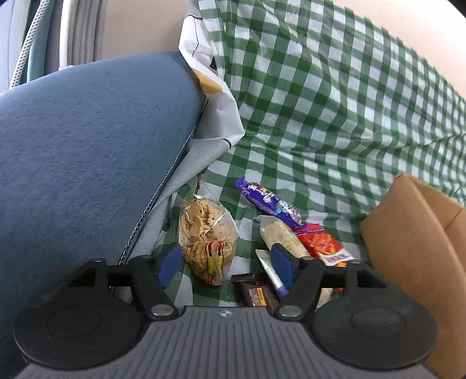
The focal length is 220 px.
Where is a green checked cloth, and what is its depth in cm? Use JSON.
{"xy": [342, 108], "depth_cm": 41.2}
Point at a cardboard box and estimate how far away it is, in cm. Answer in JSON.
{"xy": [398, 228], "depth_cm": 23.2}
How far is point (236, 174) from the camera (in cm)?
35.6
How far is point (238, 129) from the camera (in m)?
0.35
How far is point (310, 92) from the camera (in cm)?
40.7
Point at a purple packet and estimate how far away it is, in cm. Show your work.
Position in the image: (264, 199)
Endpoints: (236, 181), (302, 225)
Size in the image = sqrt((302 - 236)^2 + (225 - 181)^2) = 79 px
Real size: about 11.1 cm
Depth = focal length * real size / size in the image = 220 * 11.1 / 79 = 30.9 cm
